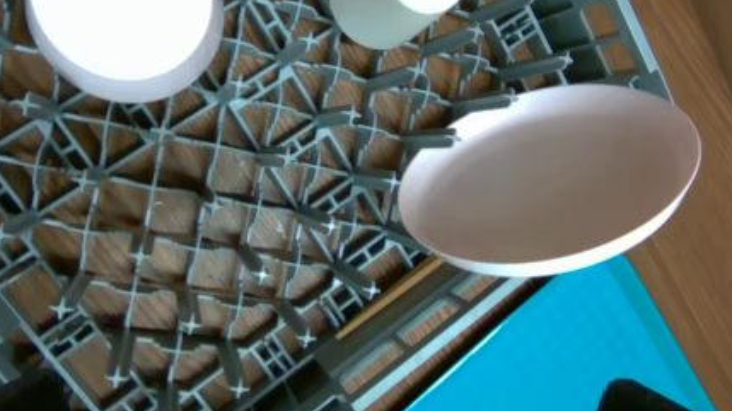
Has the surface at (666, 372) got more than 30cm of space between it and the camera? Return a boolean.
true
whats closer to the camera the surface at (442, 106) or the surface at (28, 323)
the surface at (28, 323)
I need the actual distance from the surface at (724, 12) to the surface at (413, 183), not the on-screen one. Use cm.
37.1cm
